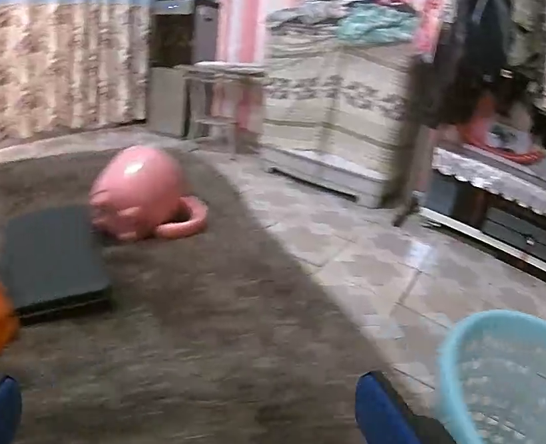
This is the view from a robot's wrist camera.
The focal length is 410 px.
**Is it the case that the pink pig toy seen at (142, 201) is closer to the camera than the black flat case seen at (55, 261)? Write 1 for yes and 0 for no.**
0

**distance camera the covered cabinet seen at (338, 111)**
The covered cabinet seen at (338, 111) sits about 1.98 m away.

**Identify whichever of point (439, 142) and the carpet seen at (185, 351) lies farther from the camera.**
I think point (439, 142).

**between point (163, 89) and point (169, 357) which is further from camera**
Point (163, 89), it's more distant.

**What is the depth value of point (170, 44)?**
Approximately 2.65 m.

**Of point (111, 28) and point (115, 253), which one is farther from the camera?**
Point (111, 28) is deeper.

